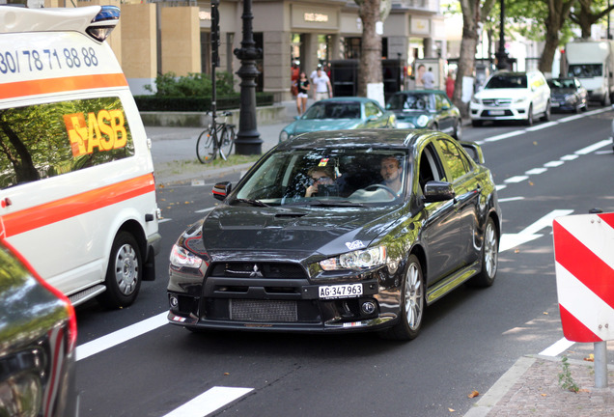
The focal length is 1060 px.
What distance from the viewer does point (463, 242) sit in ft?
29.9

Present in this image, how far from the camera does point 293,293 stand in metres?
7.14

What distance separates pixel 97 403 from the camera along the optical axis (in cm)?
639

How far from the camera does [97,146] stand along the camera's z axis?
29.2 feet

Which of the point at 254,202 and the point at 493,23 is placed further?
the point at 493,23

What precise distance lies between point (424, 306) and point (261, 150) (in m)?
15.9

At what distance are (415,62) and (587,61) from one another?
13.1m

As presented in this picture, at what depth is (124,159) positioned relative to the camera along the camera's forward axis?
9250 millimetres

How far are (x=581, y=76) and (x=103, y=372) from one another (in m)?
49.7

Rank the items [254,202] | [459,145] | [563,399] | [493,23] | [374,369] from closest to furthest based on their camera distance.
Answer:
[563,399] → [374,369] → [254,202] → [459,145] → [493,23]

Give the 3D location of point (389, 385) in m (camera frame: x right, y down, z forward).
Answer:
(0.52, 1.12, 6.68)

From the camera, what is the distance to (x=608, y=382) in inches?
249

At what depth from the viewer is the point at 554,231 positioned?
6090 mm

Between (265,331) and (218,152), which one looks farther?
(218,152)

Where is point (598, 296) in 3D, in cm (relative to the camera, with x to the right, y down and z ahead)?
(169, 51, 612)

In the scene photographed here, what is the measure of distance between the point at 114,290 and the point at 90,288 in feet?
1.40

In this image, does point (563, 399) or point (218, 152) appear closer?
point (563, 399)

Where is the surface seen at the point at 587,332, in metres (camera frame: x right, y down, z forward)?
(1.63, 0.72, 6.13)

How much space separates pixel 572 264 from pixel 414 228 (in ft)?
6.38

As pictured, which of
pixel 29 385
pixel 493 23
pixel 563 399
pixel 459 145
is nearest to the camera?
pixel 29 385

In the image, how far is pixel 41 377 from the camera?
3.57 meters

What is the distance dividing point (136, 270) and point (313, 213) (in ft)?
7.47

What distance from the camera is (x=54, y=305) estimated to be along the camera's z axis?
380 centimetres
